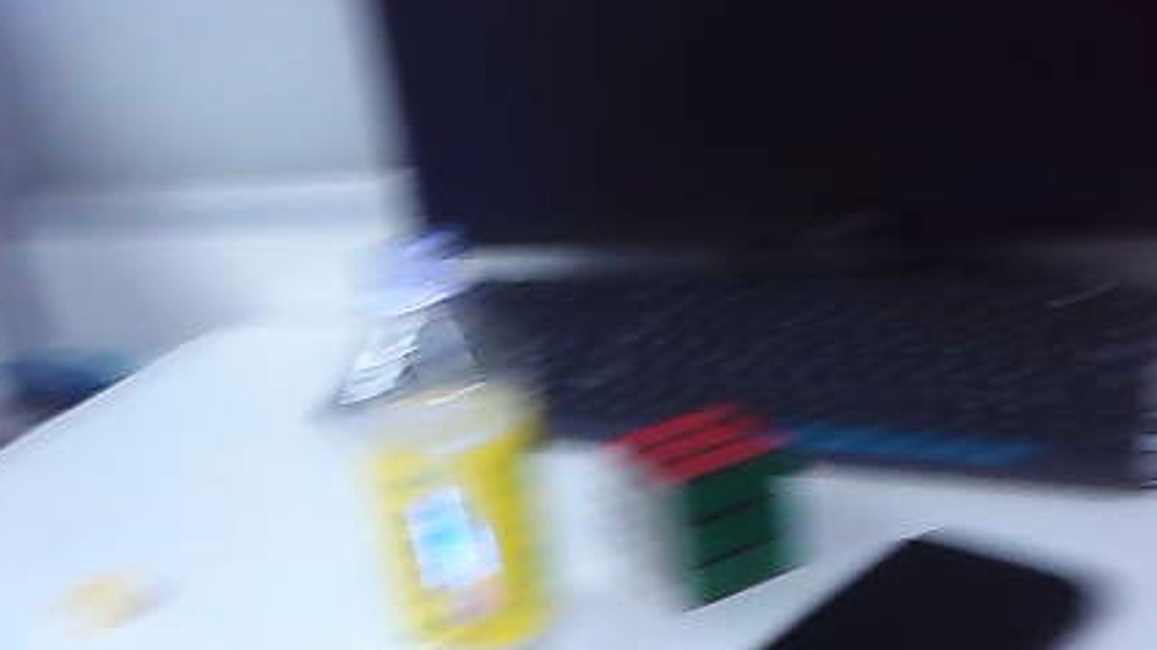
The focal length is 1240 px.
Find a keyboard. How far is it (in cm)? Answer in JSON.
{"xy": [937, 372], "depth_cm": 60.2}
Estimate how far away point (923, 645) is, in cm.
44.1
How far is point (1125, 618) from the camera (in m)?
0.452
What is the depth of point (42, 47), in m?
0.978
